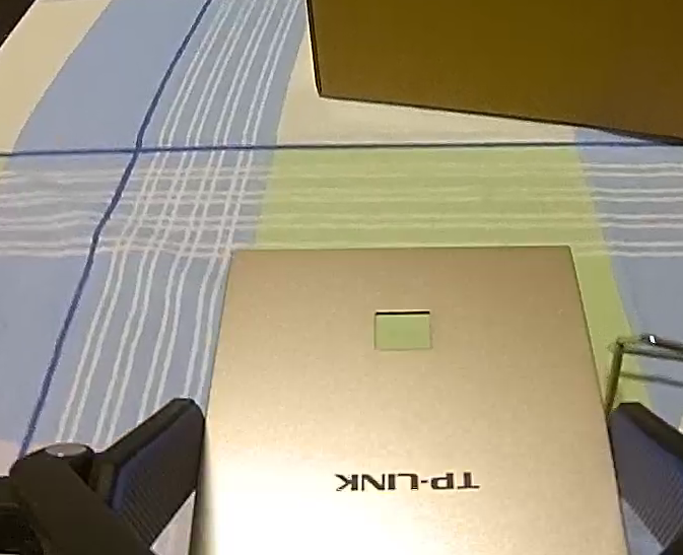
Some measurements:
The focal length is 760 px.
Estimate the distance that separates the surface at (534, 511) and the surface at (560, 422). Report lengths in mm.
21 millimetres
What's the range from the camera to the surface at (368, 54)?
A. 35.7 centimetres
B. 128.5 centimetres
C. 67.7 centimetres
A
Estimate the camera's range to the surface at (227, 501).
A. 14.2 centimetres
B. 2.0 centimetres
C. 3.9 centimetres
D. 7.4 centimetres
A
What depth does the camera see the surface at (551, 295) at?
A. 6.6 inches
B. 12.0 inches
A
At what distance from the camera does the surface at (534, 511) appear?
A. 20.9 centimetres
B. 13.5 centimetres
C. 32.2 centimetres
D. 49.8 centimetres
B
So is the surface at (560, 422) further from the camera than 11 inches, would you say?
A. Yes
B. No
B
